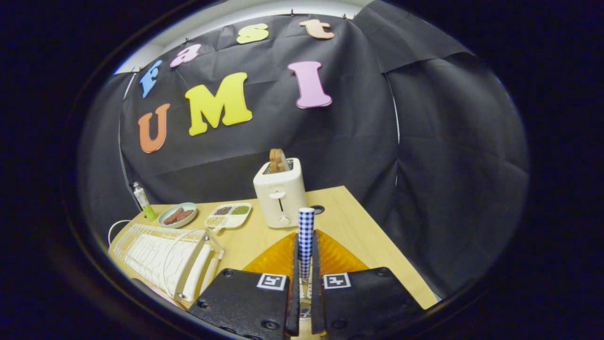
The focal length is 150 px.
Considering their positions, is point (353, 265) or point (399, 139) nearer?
point (353, 265)

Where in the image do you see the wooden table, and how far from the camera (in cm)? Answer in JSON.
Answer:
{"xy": [358, 226], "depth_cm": 33.2}

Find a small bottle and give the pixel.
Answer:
(144,200)

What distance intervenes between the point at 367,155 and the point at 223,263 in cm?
73.8

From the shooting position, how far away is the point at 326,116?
0.624 m

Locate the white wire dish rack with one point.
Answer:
(165, 259)

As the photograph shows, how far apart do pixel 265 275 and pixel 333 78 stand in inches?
30.71

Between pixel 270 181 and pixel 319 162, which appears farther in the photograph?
pixel 319 162

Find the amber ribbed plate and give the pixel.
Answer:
(337, 257)

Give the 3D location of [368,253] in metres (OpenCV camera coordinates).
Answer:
(0.122, 0.178, 0.239)

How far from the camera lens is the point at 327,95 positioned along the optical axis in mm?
593

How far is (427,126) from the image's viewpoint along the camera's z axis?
450 millimetres

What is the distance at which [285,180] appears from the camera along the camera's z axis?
341 millimetres

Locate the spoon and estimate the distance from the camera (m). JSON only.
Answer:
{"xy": [306, 236], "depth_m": 0.110}

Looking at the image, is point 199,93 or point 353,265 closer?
point 353,265

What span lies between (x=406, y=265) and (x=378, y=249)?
7.8 centimetres

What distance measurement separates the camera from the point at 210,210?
20.68 inches

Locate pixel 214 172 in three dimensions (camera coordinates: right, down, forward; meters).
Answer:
(-0.442, -0.007, 0.636)

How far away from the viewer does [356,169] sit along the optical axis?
27.76 inches

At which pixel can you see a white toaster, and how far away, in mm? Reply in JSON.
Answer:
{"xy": [280, 193], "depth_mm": 343}

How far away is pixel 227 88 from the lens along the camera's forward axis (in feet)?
1.736

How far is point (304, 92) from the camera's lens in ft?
1.898

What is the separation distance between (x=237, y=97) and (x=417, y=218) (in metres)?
1.089
